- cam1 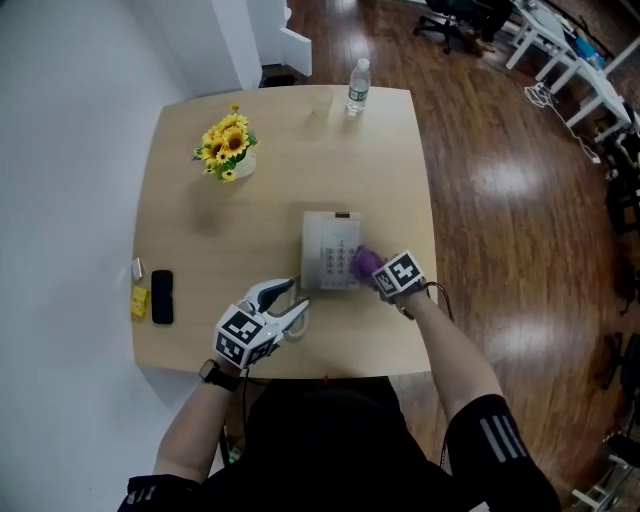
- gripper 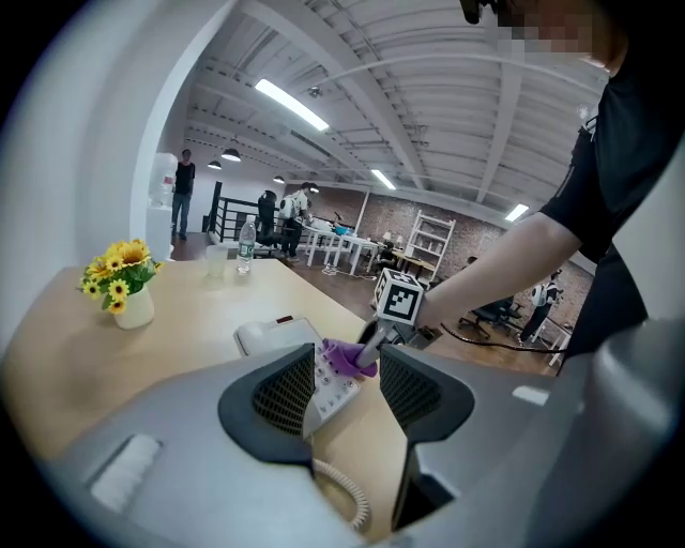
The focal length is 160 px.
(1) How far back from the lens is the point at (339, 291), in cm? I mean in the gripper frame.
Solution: Roughly 270.2 cm.
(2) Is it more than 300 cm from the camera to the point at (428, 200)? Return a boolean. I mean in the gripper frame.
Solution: True
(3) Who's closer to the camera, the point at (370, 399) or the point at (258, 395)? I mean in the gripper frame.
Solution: the point at (258, 395)
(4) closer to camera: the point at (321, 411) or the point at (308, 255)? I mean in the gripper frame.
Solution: I'd say the point at (321, 411).
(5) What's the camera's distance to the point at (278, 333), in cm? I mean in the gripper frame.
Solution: 29.6 cm, roughly.
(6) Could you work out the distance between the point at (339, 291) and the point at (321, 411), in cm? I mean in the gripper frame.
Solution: roughly 250.1 cm
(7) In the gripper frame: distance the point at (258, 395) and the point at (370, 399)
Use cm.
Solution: 33.1 cm
